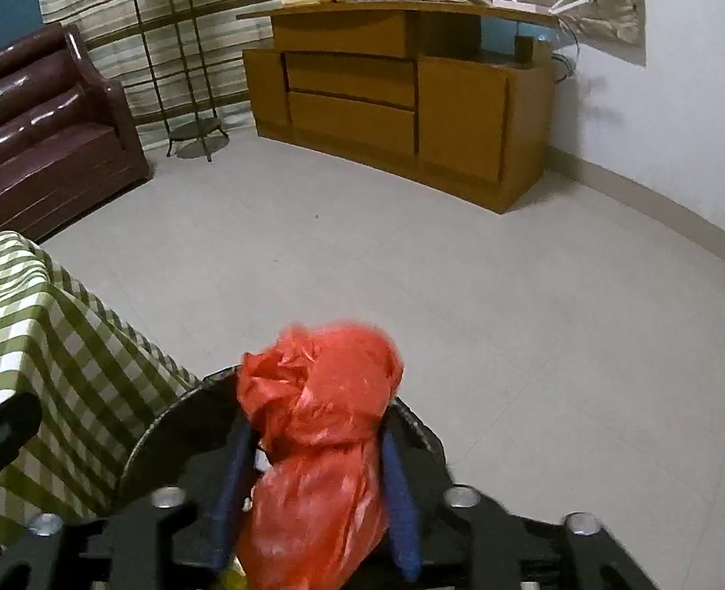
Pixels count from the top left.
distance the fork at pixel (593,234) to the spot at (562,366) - not in frame
crumpled red plastic bag pixel - (317,475)
